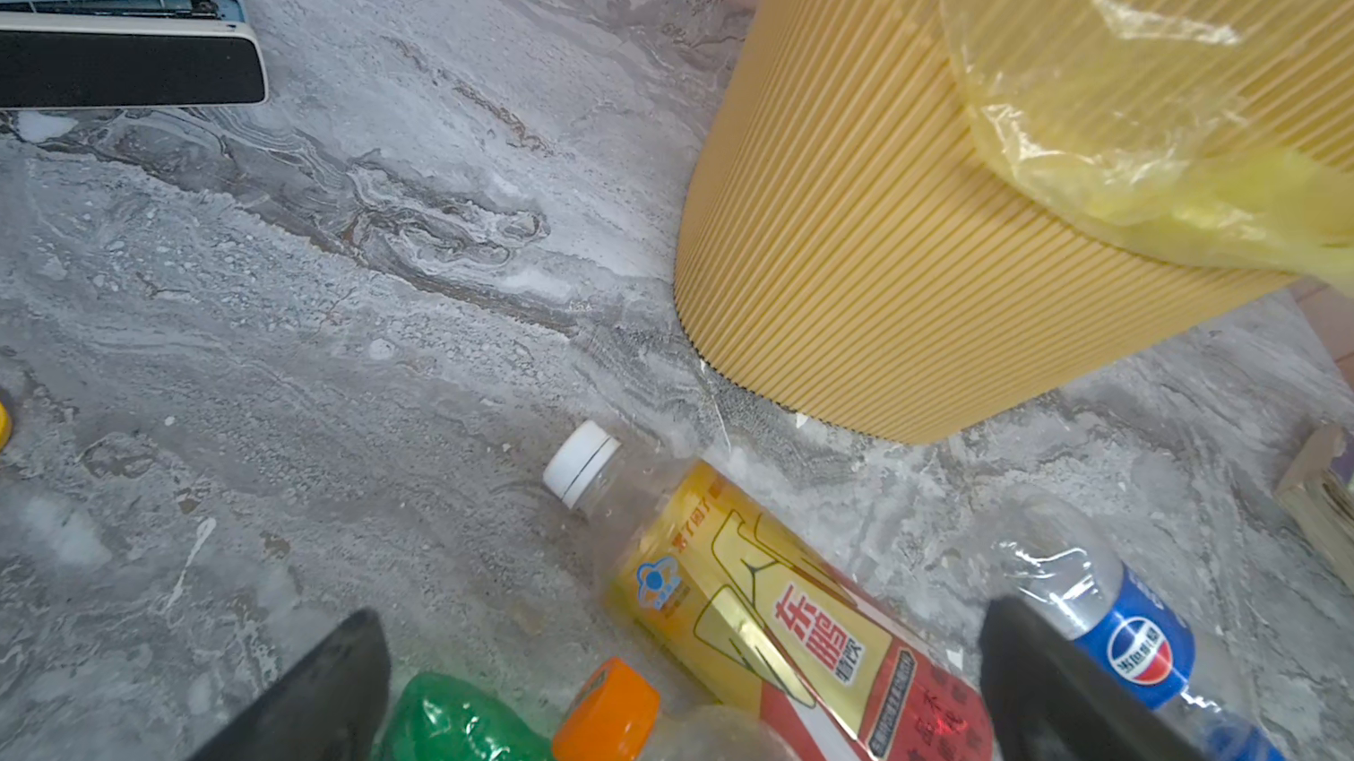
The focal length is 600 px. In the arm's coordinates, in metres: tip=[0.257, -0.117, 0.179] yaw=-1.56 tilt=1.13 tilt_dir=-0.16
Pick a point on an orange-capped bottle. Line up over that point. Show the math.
Orange-capped bottle: at (615, 725)
Where the gripper would land: (522, 717)
Error right in the image: about 0.017 m
Error up in the image: about -0.005 m
Image right, in the arm's axes = (cos(yaw), sin(yaw)) = (cos(-1.56), sin(-1.56)) = (0.011, -1.000)
Image up, in the arm's axes = (-sin(yaw), cos(yaw)) = (1.000, 0.011)
Move = error right * image right + error up * image up = 0.017 * (0.011, -1.000) + (-0.005) * (1.000, 0.011) = (-0.005, -0.017) m
Goal = tip + move = (0.257, -0.117) + (-0.005, -0.017) = (0.252, -0.134) m
Length of the move = sqrt((-0.005)^2 + (-0.017)^2) = 0.018 m
Lined up to begin with (within 0.02 m)? 0.018 < 0.02, so yes
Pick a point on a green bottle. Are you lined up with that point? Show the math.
Green bottle: at (465, 754)
Where the gripper would land: (522, 717)
Error right in the image: about -0.021 m
Error up in the image: about -0.011 m
Image right, in the arm's axes = (cos(yaw), sin(yaw)) = (cos(-1.56), sin(-1.56)) = (0.011, -1.000)
Image up, in the arm's axes = (-sin(yaw), cos(yaw)) = (1.000, 0.011)
Move = error right * image right + error up * image up = -0.021 * (0.011, -1.000) + (-0.011) * (1.000, 0.011) = (-0.011, 0.021) m
Goal = tip + move = (0.257, -0.117) + (-0.011, 0.021) = (0.246, -0.096) m
Length of the move = sqrt((-0.011)^2 + 0.021^2) = 0.024 m
Lined up (within 0.02 m)? 0.024 >= 0.02, so no
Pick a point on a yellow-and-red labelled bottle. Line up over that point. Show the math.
Yellow-and-red labelled bottle: at (792, 633)
Where the gripper would land: (522, 717)
Error right in the image: about 0.080 m
Error up in the image: about 0.020 m
Image right, in the arm's axes = (cos(yaw), sin(yaw)) = (cos(-1.56), sin(-1.56)) = (0.011, -1.000)
Image up, in the arm's axes = (-sin(yaw), cos(yaw)) = (1.000, 0.011)
Move = error right * image right + error up * image up = 0.080 * (0.011, -1.000) + 0.020 * (1.000, 0.011) = (0.021, -0.080) m
Goal = tip + move = (0.257, -0.117) + (0.021, -0.080) = (0.278, -0.197) m
Length of the move = sqrt(0.021^2 + (-0.080)^2) = 0.083 m
Lined up to begin with (within 0.02 m)? 0.083 >= 0.02, so no
